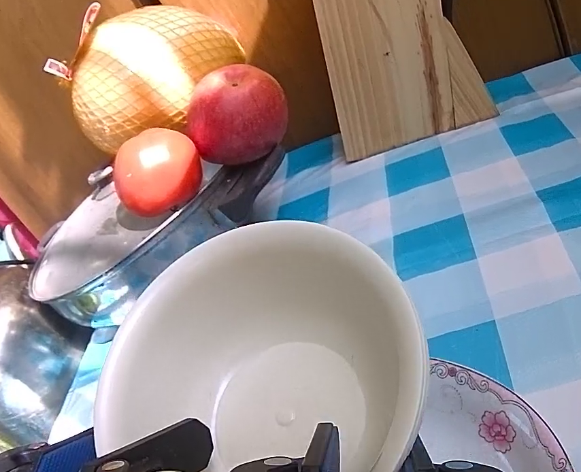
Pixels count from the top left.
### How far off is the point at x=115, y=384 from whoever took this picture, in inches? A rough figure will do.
6 inches.

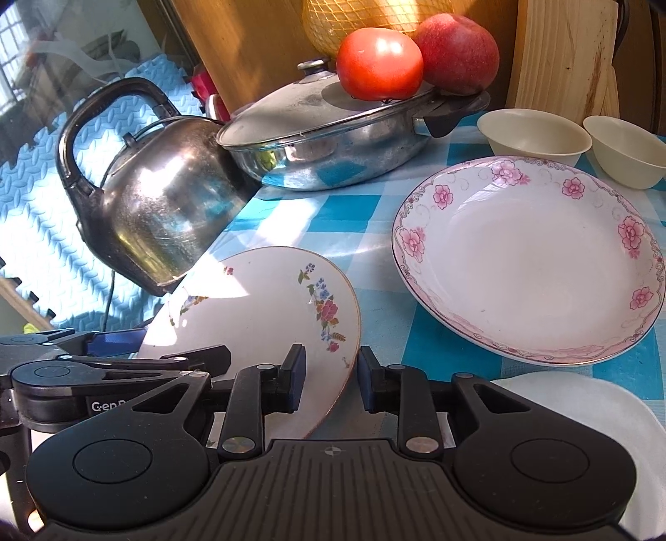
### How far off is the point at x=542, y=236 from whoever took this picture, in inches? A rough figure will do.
7 inches.

